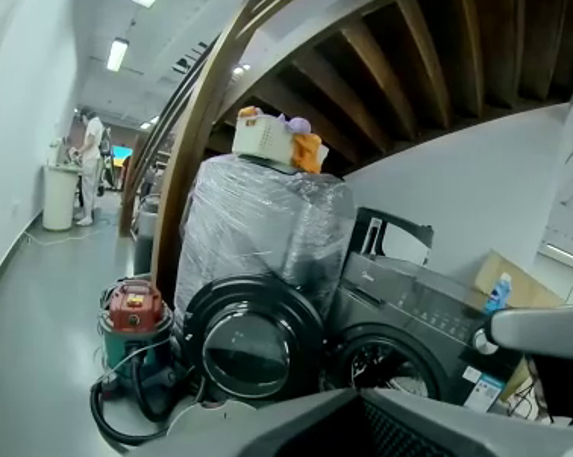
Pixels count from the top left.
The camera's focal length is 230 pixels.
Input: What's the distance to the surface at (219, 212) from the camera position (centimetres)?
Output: about 90.7 cm
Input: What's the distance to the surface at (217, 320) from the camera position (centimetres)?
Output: about 65.8 cm
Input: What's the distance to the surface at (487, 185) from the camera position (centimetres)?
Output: about 134.5 cm
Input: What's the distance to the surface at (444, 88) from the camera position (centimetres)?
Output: about 125.1 cm
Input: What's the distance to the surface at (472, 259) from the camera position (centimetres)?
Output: about 137.5 cm
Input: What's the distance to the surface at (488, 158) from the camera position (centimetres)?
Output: about 133.9 cm
